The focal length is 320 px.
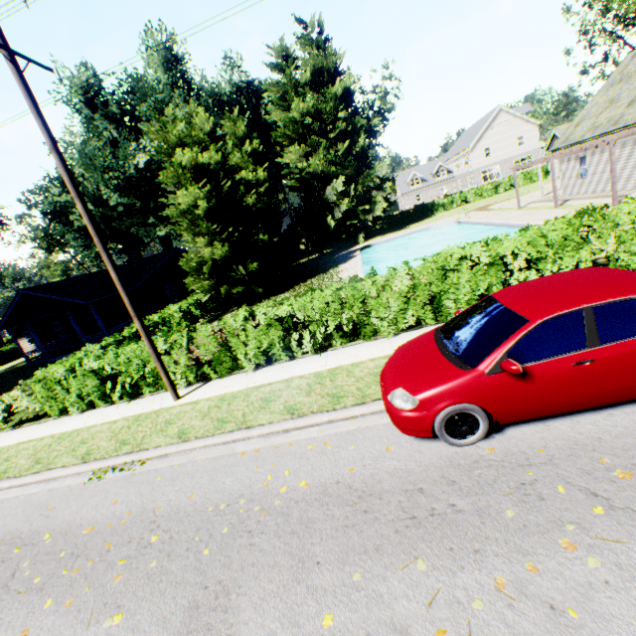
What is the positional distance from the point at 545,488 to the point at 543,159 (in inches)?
924

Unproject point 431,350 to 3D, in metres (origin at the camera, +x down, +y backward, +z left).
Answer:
(0.52, -5.12, -1.83)

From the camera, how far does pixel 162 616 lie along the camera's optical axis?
356 cm

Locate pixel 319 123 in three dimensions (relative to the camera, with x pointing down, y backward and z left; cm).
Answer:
(-2266, -3709, -17)

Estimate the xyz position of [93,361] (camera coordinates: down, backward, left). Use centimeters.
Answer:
(142, -1046, 737)

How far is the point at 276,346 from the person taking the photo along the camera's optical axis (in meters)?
9.31

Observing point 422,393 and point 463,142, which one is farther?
point 463,142

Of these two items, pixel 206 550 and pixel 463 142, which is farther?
pixel 463 142

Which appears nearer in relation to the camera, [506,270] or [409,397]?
[409,397]

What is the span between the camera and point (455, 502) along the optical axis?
377 centimetres

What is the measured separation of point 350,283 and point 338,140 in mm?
33340

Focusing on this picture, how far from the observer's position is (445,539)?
3406 millimetres

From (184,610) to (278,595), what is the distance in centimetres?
113

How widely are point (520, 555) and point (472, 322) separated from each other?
117 inches

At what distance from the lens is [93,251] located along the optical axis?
4119 cm

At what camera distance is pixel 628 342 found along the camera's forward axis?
3857mm

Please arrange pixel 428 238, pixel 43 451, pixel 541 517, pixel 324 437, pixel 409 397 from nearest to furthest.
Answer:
pixel 541 517, pixel 409 397, pixel 324 437, pixel 43 451, pixel 428 238

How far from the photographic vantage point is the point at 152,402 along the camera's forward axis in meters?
9.58

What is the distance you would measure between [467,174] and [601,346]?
2406 inches

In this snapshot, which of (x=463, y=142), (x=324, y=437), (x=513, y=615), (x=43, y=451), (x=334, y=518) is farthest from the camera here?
(x=463, y=142)

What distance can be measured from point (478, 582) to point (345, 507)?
167cm

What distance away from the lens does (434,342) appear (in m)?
5.30

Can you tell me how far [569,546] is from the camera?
2.99 metres
